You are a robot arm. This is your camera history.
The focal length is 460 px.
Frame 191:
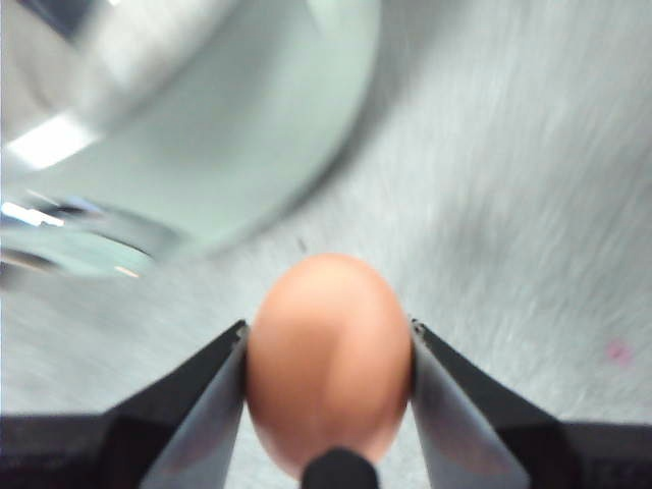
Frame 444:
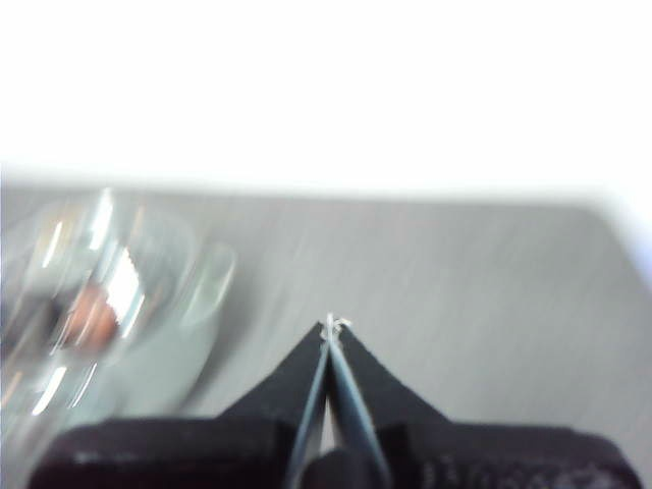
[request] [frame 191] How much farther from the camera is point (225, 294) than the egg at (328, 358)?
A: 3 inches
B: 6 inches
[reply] B: 6 inches
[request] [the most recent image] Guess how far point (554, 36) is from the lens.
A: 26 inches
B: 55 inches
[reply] A: 26 inches
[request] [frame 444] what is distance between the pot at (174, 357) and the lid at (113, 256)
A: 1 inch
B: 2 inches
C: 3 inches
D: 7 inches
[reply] D: 7 inches
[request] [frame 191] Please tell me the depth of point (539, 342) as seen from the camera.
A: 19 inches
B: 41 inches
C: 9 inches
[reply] C: 9 inches
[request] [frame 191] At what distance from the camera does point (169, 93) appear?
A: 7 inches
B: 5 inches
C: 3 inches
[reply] B: 5 inches
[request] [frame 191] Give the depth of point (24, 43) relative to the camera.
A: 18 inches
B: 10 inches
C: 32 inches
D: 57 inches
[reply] B: 10 inches
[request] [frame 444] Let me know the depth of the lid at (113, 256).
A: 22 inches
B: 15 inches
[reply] A: 22 inches
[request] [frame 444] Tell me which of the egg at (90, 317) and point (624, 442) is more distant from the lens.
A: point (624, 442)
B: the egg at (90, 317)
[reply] B: the egg at (90, 317)
